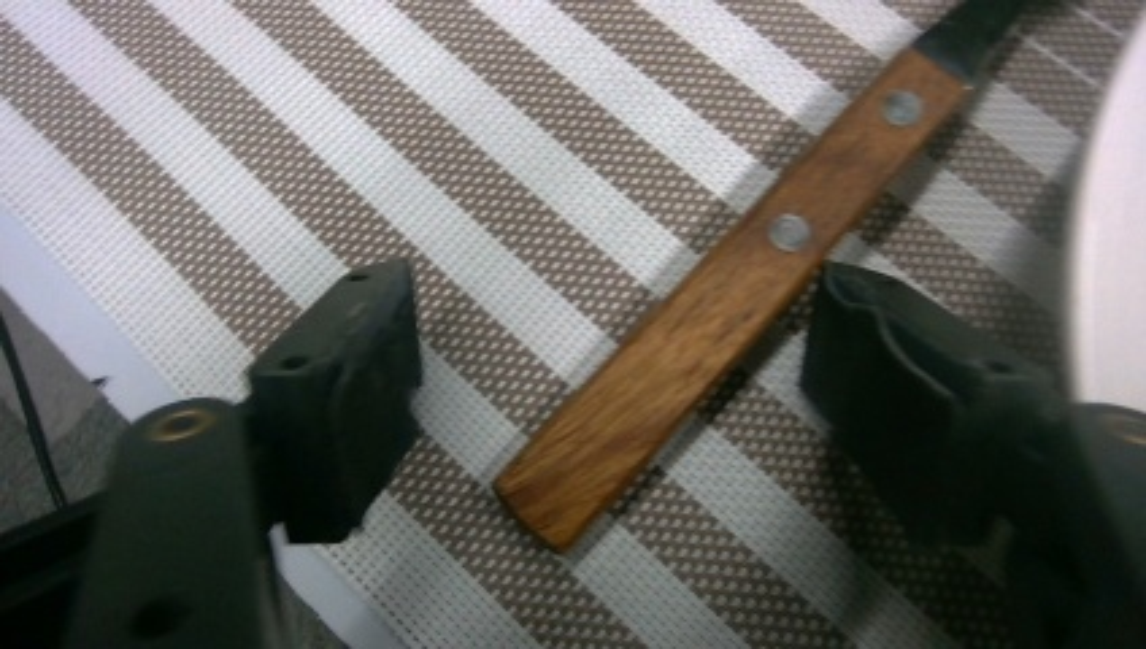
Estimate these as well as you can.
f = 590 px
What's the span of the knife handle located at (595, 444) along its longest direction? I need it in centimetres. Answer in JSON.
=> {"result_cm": 10.7}
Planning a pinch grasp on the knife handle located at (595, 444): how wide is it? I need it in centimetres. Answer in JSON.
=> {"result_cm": 1.5}
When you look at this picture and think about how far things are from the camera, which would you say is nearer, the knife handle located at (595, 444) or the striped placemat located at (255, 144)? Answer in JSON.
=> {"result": "knife handle"}
